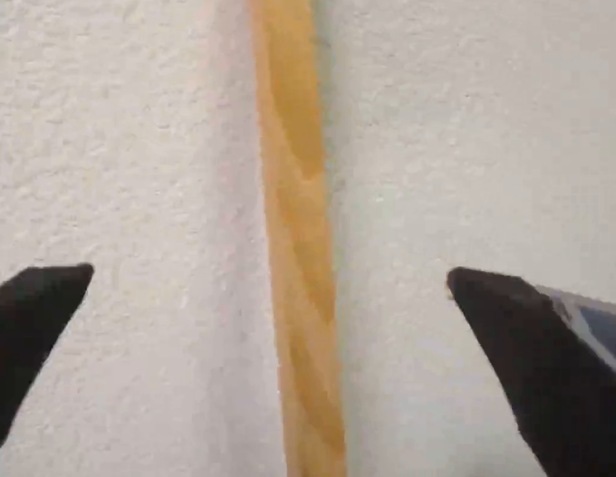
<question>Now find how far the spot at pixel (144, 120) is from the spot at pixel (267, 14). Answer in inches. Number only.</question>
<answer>2.7</answer>
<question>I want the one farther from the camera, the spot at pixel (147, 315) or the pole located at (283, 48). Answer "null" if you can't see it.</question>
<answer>spot at pixel (147, 315)</answer>
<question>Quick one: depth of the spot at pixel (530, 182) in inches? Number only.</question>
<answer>13.3</answer>
